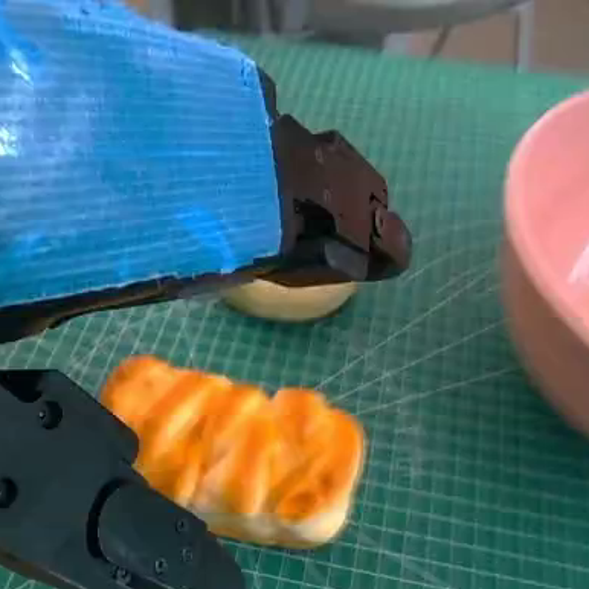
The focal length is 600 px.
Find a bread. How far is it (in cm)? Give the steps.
Location: (261, 298)
Edges: (223, 300), (343, 302)
Apparent size = sqrt((343 - 223)**2 + (302 - 300)**2) = 120 px
Real size ~ 6.2 cm
Distance from the camera = focal length * real size / apparent size = 600 * 6.2 / 120 = 31.0 cm
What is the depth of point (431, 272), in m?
0.332
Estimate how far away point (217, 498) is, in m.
0.226
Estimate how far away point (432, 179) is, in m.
0.374
